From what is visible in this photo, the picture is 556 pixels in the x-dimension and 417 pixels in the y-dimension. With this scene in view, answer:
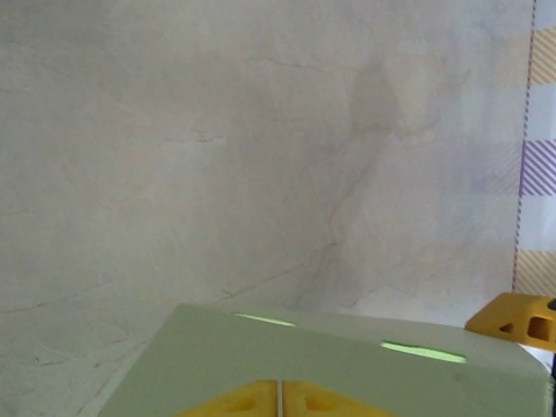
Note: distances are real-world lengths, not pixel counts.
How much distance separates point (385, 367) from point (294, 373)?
0.023 meters

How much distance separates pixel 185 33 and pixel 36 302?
0.131 metres

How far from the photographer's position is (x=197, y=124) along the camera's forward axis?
216mm

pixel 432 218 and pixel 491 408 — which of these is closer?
pixel 491 408

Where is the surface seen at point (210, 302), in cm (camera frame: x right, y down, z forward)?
(-3.4, 4.7, 22.6)

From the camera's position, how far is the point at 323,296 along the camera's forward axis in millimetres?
300

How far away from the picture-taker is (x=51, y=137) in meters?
0.166

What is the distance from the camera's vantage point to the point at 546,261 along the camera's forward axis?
0.711 metres

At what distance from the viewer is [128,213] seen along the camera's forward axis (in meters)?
0.190

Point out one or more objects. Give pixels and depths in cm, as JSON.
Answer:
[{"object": "raised pale panel", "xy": [399, 383], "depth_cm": 10.4}]

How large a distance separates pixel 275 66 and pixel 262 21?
24 mm

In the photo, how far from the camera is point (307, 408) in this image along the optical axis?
0.075 metres

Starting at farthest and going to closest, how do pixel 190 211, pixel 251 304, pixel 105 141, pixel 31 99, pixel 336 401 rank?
pixel 251 304
pixel 190 211
pixel 105 141
pixel 31 99
pixel 336 401

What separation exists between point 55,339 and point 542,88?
2.598 feet

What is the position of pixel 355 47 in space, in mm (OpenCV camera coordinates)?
(53, -110, 317)

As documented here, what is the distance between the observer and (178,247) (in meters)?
0.210

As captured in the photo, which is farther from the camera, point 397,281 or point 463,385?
point 397,281

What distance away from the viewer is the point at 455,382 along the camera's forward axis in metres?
0.102
